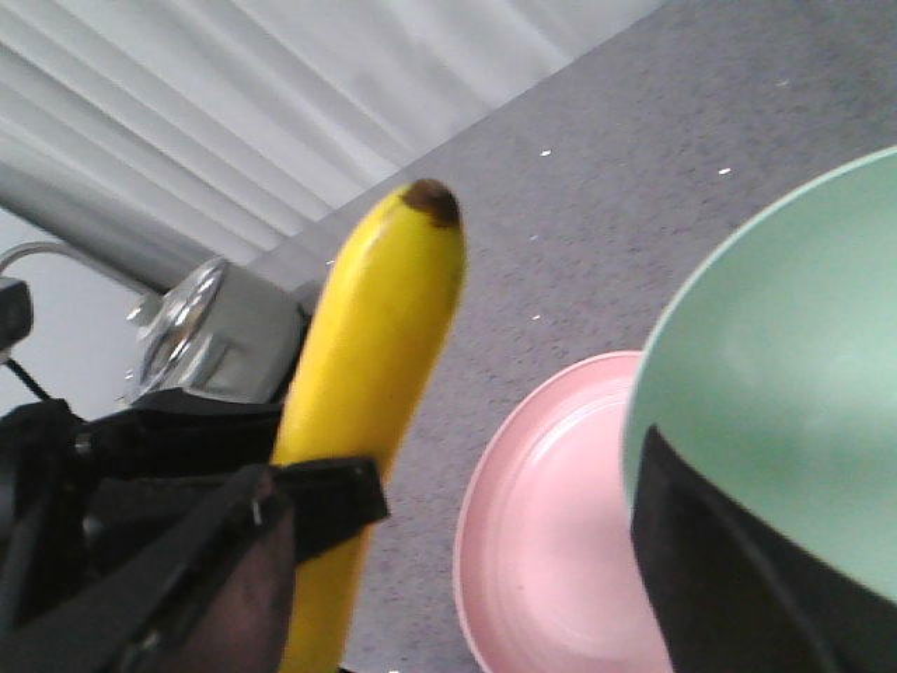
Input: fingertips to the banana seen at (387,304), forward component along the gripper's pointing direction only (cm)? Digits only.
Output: 6.8
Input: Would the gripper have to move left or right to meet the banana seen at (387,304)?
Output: left
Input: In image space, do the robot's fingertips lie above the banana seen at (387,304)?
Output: no
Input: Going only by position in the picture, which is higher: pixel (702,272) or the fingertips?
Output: pixel (702,272)
